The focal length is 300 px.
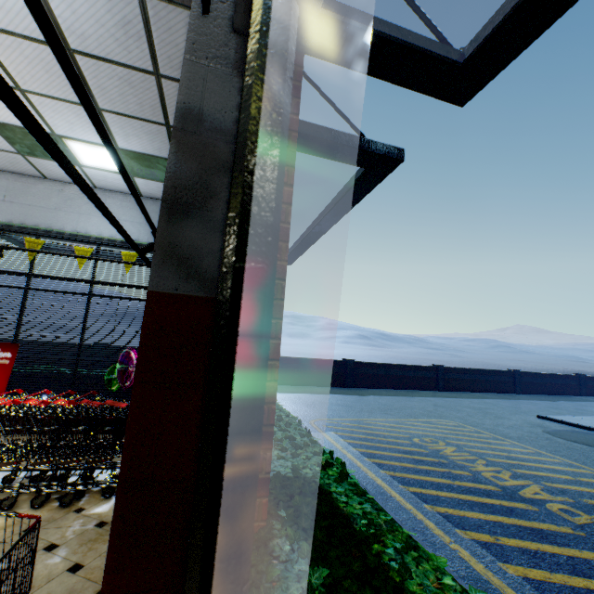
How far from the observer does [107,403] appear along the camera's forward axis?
12.6 feet

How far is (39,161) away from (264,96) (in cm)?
719

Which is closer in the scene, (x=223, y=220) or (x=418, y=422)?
(x=223, y=220)

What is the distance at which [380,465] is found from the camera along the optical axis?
5609mm

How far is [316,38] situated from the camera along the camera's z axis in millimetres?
1802

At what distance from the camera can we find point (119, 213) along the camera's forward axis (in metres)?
6.45

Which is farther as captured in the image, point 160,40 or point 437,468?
point 437,468

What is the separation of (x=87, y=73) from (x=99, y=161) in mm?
2141

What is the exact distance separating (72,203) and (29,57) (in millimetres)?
3389

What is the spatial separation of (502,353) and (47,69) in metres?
73.7

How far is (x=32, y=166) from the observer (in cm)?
570

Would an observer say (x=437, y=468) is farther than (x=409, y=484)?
Yes

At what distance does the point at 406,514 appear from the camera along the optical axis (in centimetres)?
398

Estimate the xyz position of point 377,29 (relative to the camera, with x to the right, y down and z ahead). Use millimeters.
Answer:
(479, -1597, 1771)

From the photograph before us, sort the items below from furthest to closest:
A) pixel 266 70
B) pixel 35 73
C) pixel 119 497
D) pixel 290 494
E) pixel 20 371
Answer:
pixel 20 371 > pixel 35 73 > pixel 290 494 > pixel 119 497 > pixel 266 70

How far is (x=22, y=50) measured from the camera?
3.29 metres

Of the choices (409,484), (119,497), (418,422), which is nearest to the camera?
(119,497)

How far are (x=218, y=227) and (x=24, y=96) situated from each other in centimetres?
458

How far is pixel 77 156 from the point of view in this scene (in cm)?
525

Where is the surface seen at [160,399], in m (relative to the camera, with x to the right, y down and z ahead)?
(-0.66, 0.49, 1.43)

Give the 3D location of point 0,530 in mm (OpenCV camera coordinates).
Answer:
(-2921, 2299, 2926)

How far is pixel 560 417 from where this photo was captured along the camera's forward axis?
11.4 meters

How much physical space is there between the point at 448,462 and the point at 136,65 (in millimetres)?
8171
